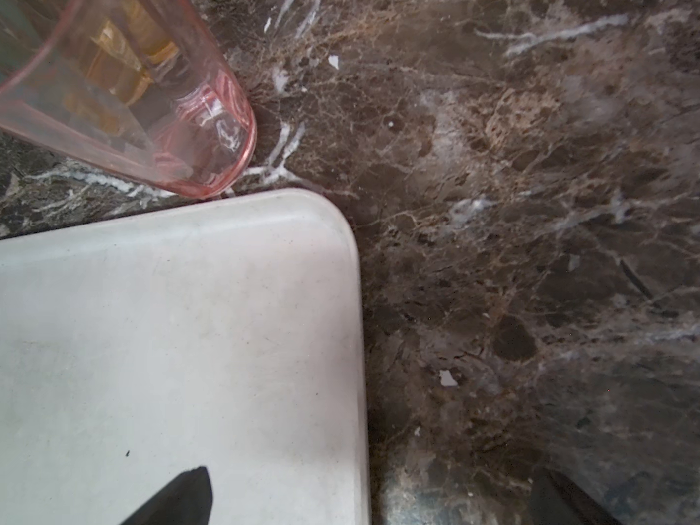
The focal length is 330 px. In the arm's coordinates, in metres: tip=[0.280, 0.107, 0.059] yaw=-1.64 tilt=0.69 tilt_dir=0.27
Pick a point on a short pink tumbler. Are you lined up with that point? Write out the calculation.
Short pink tumbler: pixel (99, 73)
Spot straight below the gripper: (400, 446)
Error right in the image ≈ -0.077 m
Error up in the image ≈ 0.112 m
Image right, in the arm's axes = (cos(yaw), sin(yaw)) = (cos(-1.64), sin(-1.64)) = (-0.069, -0.998)
Image up, in the arm's axes = (-sin(yaw), cos(yaw)) = (0.998, -0.069)
Move = error right * image right + error up * image up = -0.077 * (-0.069, -0.998) + 0.112 * (0.998, -0.069) = (0.117, 0.069) m
New position = tip + move = (0.280, 0.107) + (0.117, 0.069) = (0.397, 0.176) m
Distance to move = sqrt(0.117^2 + 0.069^2) = 0.136 m
Lined up (within 0.02 m)? 0.136 >= 0.02, so no
